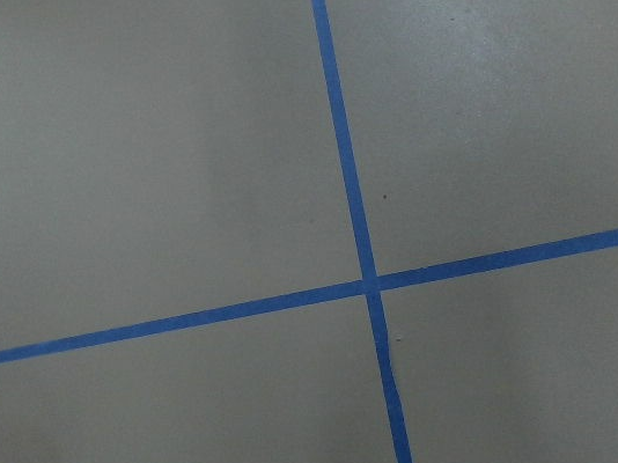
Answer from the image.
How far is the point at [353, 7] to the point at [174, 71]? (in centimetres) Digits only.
14.8

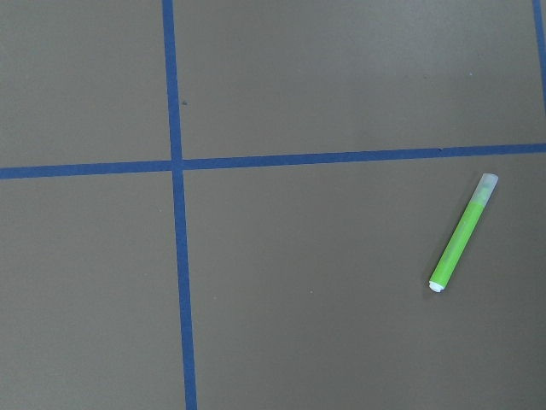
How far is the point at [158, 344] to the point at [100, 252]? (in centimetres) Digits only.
9.9

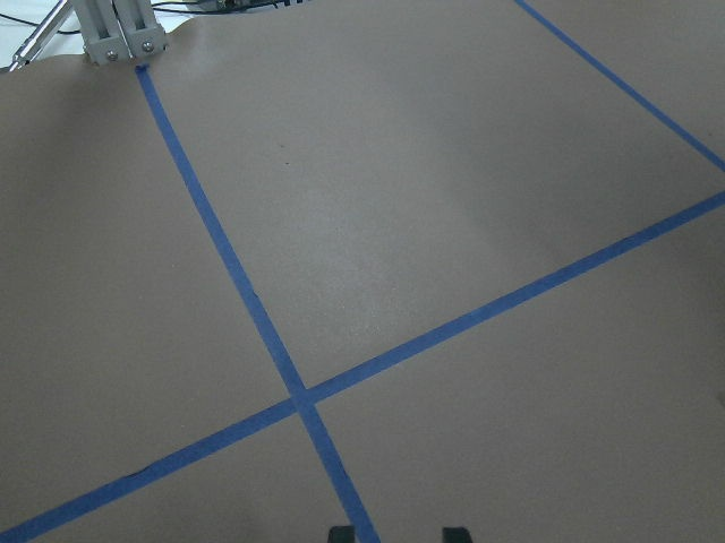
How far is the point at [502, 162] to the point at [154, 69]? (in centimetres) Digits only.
32.4

